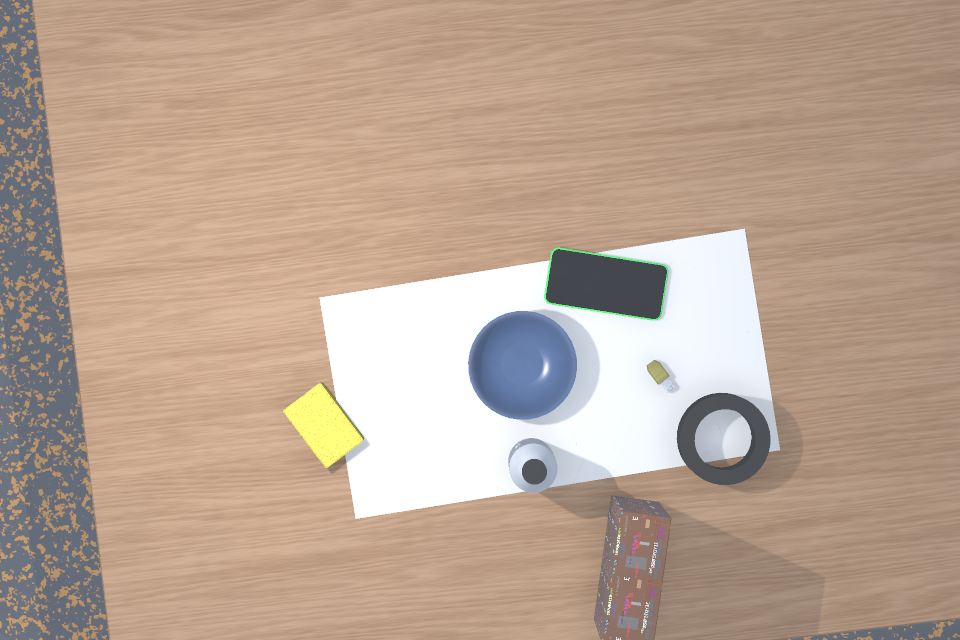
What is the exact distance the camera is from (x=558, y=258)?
3092 millimetres

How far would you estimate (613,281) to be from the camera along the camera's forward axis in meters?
3.093

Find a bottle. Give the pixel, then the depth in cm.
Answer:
(532, 465), 292.6 cm

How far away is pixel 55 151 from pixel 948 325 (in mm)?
1150

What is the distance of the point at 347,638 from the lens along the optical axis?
3.109 m

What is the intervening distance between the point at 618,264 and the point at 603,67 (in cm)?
25.0

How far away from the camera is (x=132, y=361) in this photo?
3103mm

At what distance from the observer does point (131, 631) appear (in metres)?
3.109

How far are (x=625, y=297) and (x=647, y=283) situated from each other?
3.3cm

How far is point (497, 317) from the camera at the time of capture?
120.10 inches

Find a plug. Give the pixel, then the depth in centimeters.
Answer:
(660,375), 308.8 centimeters

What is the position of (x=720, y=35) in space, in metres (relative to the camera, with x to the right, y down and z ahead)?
(0.304, -0.359, 3.097)

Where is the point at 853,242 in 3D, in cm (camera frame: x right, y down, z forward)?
(47.2, -9.8, 310.1)

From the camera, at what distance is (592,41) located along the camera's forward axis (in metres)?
3.097

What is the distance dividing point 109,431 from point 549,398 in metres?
0.558

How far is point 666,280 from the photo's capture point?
3094 mm
